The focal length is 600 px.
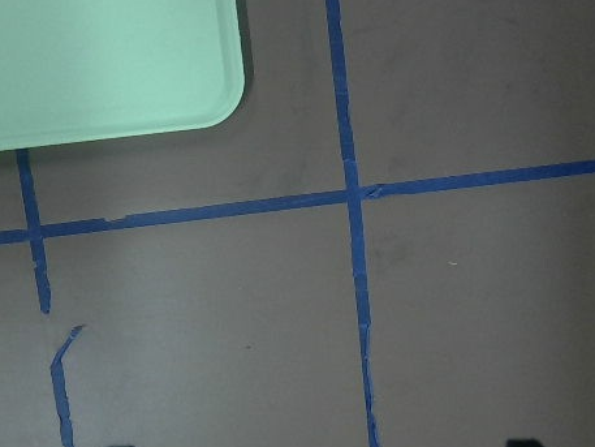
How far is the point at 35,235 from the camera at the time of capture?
45.5 centimetres

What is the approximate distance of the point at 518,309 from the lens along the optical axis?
48.5 cm

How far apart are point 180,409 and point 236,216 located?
16.2 cm

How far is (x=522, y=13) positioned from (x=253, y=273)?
279mm

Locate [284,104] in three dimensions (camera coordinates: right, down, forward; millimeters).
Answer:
(-10, -89, 455)

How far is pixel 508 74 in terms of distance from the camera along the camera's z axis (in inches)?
18.19

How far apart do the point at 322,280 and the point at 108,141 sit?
19.4 centimetres

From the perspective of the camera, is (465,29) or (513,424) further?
(513,424)

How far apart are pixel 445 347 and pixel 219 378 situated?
0.182 meters

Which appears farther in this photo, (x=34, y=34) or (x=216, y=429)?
(x=216, y=429)

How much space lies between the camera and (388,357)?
19.04 inches

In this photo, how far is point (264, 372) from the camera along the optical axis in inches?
18.86

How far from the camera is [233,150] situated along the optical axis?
45.6cm

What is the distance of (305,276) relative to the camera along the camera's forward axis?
0.472 metres

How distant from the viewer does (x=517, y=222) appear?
47.6 cm

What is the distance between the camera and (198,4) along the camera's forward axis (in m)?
0.441

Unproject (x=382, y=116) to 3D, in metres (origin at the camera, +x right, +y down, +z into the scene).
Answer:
(0.063, -0.080, 0.460)

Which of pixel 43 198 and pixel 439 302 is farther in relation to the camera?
pixel 439 302

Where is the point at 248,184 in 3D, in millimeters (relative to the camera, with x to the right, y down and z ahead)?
(-38, -30, 460)

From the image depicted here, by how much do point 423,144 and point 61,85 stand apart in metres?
0.273

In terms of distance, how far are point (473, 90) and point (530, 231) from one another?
11.8cm
